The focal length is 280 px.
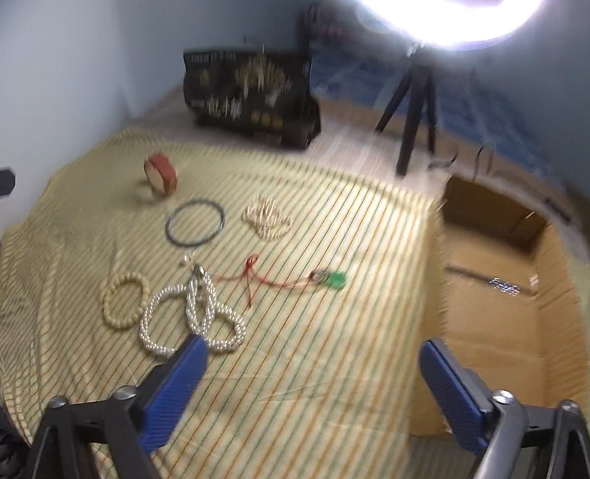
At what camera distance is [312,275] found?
25.6 cm

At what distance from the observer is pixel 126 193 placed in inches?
12.99

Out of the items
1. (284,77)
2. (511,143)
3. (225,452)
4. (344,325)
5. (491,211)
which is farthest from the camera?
(511,143)

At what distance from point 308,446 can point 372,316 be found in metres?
0.125

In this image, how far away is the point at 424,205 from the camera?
321 mm

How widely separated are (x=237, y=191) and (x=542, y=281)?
15.39 inches

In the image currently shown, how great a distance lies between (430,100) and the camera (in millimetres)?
346

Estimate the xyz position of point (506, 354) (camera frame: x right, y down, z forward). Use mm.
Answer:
(205, 109, 191)

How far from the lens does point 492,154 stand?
1.476 feet

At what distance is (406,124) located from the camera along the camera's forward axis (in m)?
0.349

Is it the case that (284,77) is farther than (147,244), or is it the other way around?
(284,77)

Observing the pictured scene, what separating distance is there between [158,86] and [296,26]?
72.9 cm

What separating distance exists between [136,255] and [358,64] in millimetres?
941

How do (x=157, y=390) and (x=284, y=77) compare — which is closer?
(x=157, y=390)

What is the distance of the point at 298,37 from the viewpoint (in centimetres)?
95.2

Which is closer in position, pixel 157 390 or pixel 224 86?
pixel 157 390

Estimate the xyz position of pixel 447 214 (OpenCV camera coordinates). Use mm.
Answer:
(184, -33, 296)

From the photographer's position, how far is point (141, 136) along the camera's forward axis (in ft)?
1.388

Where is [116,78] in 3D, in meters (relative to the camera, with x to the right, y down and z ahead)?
(-0.369, -0.336, 0.405)

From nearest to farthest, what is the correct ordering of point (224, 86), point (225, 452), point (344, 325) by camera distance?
point (225, 452) → point (344, 325) → point (224, 86)

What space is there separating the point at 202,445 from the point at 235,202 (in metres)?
0.257

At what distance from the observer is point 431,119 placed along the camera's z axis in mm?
374

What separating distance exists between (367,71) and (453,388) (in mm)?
943
